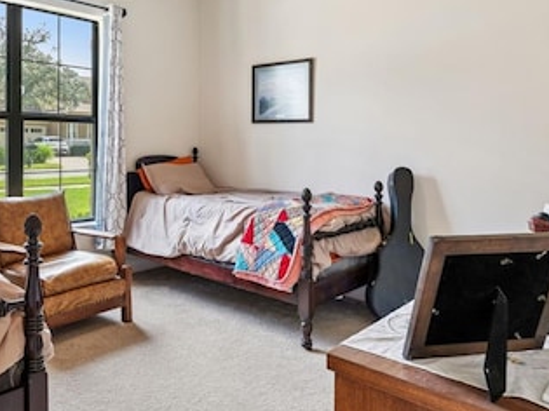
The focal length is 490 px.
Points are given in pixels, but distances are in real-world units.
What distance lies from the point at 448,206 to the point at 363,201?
1.85 ft

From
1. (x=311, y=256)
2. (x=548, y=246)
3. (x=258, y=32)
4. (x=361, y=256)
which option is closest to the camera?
(x=548, y=246)

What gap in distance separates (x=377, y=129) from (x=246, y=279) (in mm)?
1583

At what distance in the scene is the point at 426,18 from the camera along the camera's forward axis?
12.0ft

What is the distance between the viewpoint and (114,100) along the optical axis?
160 inches

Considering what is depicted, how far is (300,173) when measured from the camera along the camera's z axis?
4410mm

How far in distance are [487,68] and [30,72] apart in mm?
3393

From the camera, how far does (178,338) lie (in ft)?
10.3

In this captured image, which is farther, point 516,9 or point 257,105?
point 257,105

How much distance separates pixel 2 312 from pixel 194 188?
2.90 m

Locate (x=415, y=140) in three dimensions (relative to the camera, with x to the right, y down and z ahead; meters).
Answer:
(1.00, -0.50, 3.77)

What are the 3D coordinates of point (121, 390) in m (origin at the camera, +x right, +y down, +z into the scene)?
(-0.79, 0.93, 2.45)

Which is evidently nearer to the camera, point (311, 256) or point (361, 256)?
point (311, 256)

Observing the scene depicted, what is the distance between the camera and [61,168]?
13.2 ft

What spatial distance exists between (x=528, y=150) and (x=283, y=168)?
1904 millimetres

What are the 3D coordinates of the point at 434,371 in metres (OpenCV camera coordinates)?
(0.32, 0.34, 1.13)

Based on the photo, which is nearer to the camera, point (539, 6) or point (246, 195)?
point (539, 6)

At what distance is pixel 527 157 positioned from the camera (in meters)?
3.36

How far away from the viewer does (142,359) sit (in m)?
2.81

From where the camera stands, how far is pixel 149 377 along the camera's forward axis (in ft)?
8.57

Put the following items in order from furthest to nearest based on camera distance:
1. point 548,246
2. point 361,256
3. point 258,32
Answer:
1. point 258,32
2. point 361,256
3. point 548,246

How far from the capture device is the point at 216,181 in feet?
16.4

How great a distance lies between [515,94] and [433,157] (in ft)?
2.11
